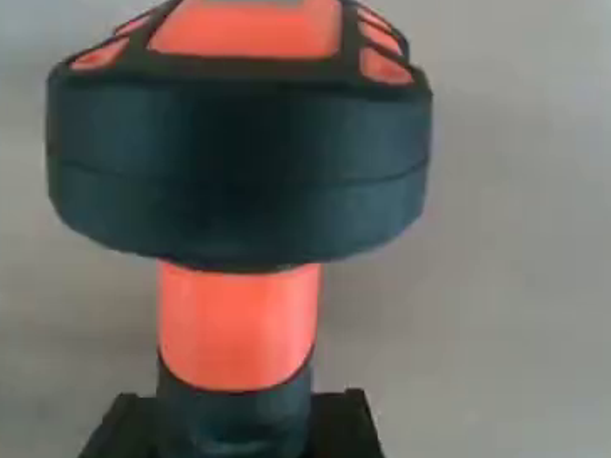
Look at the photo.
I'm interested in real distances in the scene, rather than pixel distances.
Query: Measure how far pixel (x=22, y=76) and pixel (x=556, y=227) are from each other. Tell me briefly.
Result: Somewhere around 0.228 metres.
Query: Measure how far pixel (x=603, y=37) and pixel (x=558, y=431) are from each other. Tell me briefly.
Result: Somewhere around 0.191 metres.
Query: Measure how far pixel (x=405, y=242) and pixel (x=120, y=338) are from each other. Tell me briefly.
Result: Somewhere around 0.128 metres.
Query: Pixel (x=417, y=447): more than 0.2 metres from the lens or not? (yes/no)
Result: Yes
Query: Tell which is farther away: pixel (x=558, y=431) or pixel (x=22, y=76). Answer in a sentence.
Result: Pixel (x=558, y=431) is the farther one.
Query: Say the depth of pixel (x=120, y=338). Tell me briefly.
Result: Roughly 0.273 metres from the viewpoint.
